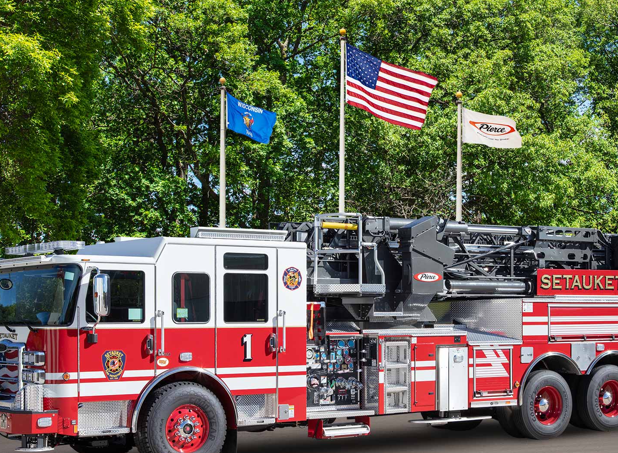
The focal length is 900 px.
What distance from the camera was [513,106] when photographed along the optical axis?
31.4m

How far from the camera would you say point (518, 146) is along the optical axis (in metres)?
20.5

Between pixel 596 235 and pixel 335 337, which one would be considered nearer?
pixel 335 337

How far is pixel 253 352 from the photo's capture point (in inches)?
455

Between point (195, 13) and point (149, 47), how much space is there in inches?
125

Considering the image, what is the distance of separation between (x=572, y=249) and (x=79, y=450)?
334 inches

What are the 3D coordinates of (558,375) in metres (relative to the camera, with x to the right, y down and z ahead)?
(3.94, 2.35, 14.18)

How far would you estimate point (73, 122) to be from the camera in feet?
81.0

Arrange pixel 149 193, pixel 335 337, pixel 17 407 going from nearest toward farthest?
pixel 17 407, pixel 335 337, pixel 149 193

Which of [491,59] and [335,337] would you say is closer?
[335,337]

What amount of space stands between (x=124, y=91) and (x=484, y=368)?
21502 millimetres

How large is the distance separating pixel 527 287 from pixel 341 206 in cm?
418

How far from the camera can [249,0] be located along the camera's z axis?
32.9 metres

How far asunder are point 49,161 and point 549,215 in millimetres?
17544

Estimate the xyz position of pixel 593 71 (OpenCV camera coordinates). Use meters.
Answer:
(13.54, -7.38, 42.42)

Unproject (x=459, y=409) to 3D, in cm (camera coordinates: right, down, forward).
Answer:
(222, 269, 1325)

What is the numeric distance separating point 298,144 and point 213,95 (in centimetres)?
350

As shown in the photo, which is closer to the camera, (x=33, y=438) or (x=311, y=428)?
(x=33, y=438)

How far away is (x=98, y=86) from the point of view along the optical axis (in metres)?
27.8

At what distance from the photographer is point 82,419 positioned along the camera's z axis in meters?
10.4

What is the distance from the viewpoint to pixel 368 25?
108 ft

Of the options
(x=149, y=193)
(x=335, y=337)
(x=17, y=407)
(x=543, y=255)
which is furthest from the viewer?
(x=149, y=193)

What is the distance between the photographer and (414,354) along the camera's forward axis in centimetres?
1292
